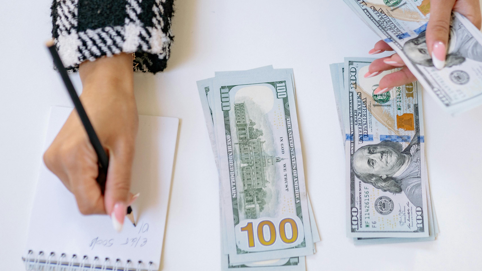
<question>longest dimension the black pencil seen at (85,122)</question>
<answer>17 centimeters</answer>
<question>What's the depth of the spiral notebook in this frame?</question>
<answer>49 centimeters</answer>
